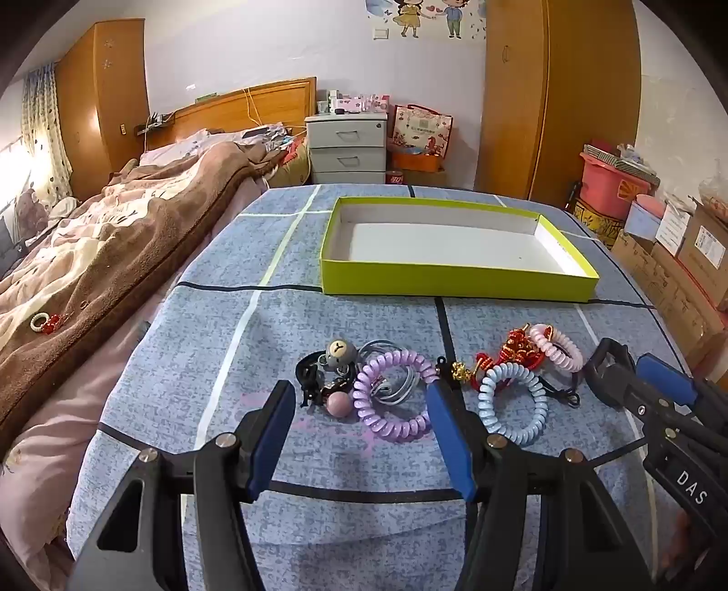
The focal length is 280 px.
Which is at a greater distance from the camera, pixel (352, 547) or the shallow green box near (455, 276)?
shallow green box near (455, 276)
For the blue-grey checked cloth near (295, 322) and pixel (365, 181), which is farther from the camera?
pixel (365, 181)
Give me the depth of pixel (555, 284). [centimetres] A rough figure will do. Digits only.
21
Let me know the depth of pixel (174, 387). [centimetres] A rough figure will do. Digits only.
16
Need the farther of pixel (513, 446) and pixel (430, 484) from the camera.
pixel (430, 484)
